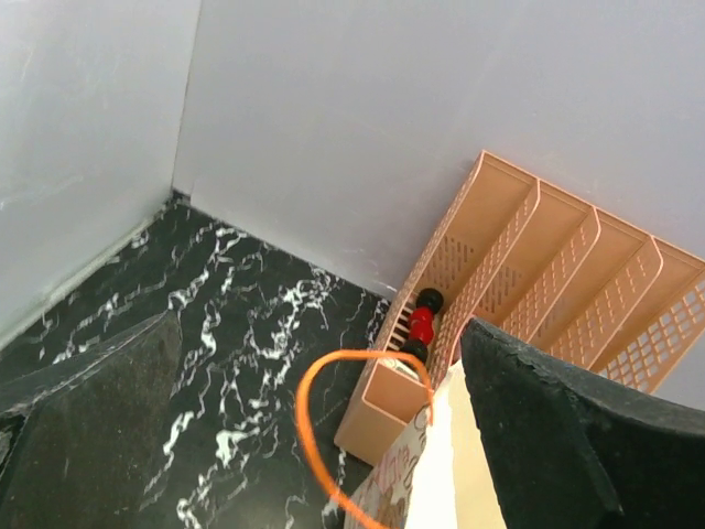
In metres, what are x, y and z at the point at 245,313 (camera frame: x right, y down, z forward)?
(-0.146, 0.066, 0.639)

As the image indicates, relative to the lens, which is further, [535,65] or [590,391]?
[535,65]

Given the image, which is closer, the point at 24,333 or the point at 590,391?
the point at 590,391

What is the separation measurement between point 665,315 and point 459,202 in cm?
31.8

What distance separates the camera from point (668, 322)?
635 millimetres

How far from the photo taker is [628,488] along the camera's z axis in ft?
0.222

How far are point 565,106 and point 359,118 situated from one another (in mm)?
260

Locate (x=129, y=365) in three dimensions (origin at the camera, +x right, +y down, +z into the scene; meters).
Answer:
(-0.053, 0.024, 0.109)

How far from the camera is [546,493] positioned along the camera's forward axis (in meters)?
0.092

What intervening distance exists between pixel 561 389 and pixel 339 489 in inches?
18.40

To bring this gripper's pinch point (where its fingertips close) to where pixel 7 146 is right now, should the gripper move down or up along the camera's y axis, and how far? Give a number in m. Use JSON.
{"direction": "up", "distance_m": 0.130}

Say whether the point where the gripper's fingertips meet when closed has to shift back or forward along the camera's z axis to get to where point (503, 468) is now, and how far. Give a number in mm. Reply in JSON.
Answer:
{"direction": "back", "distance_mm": 34}

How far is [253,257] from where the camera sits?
730 millimetres

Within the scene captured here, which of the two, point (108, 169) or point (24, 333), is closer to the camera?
point (24, 333)

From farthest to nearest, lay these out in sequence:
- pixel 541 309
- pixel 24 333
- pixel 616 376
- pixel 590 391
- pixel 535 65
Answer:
1. pixel 616 376
2. pixel 541 309
3. pixel 535 65
4. pixel 24 333
5. pixel 590 391

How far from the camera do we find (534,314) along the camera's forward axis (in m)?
0.638

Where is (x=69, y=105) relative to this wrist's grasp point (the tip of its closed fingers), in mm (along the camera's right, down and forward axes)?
(-283, -186, 327)

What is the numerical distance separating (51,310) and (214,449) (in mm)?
252

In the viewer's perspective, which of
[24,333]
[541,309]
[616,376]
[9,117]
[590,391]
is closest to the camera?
[590,391]

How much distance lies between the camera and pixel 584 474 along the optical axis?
0.079 meters

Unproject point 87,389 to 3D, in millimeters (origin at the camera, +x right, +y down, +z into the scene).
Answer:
(-52, 25, 90)

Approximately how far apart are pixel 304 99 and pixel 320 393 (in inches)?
15.72

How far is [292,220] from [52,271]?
35.3 cm

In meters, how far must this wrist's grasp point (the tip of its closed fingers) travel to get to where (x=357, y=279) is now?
0.634

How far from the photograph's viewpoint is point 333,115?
66.8cm

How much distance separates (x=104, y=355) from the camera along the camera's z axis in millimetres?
104

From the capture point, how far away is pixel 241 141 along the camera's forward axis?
0.720 metres
